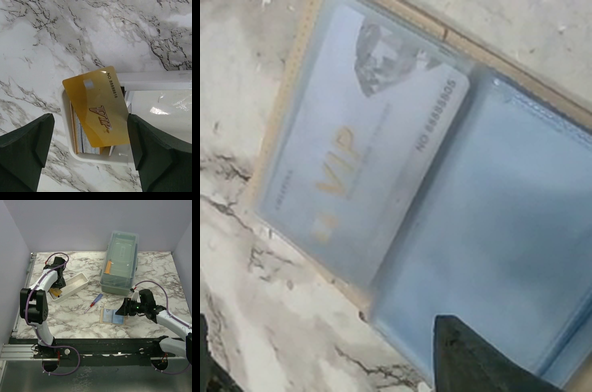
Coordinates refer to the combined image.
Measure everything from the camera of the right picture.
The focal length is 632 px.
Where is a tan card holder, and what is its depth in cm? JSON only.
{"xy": [499, 209], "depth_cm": 18.3}
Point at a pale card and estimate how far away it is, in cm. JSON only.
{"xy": [361, 154], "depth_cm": 21.5}
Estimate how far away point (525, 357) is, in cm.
18.5
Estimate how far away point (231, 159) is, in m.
0.28
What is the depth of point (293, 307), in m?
0.27
